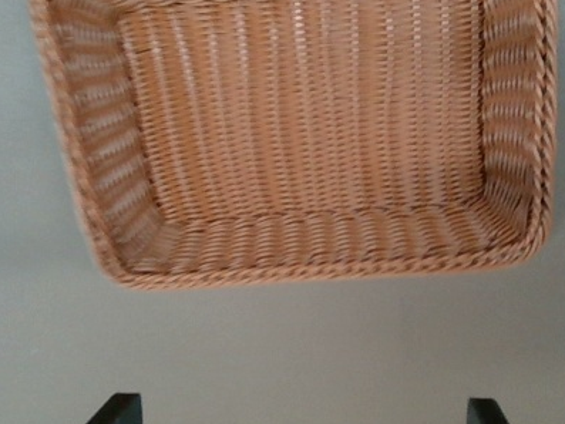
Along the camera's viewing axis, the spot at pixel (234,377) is 525 mm out.
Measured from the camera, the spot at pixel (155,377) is 535 mm away.
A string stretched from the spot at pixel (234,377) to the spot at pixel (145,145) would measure 229 mm.
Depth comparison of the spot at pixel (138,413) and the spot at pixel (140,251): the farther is the spot at pixel (140,251).
